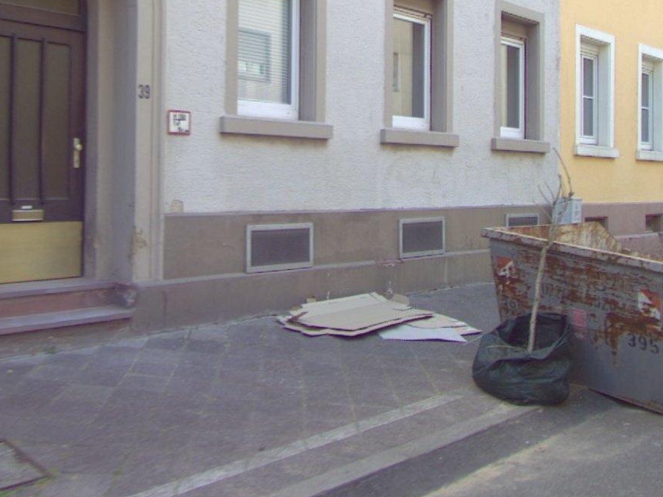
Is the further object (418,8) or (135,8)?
(418,8)

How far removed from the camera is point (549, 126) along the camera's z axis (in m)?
11.2

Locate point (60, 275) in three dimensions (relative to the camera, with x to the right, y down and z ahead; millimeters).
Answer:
(-2260, 227, 6146)

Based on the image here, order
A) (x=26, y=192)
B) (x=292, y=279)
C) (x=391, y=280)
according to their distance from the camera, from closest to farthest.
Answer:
(x=26, y=192) → (x=292, y=279) → (x=391, y=280)

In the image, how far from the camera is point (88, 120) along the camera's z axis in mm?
6176

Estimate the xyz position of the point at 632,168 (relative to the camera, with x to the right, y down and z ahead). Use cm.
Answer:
(493, -131, 1332)

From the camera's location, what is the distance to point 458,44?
368 inches

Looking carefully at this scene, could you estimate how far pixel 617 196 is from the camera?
42.4 feet

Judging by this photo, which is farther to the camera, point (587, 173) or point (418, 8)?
point (587, 173)

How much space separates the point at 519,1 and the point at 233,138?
5.42 metres

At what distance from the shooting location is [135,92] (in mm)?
5964

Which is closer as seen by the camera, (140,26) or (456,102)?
(140,26)

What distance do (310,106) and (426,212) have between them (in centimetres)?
213

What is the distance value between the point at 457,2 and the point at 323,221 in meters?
3.51

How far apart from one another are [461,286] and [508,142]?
216 centimetres

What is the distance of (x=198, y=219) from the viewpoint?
6.49 m

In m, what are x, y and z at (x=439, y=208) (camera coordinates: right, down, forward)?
(1.25, -0.46, 9.17)

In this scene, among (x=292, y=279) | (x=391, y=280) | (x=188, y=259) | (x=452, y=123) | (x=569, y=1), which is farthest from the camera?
(x=569, y=1)

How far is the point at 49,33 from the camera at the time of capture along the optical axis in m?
5.86

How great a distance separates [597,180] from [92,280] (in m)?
8.79

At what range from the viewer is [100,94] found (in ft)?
19.9

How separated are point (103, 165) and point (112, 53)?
3.01 ft

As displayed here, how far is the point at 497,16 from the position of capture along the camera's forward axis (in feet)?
32.7
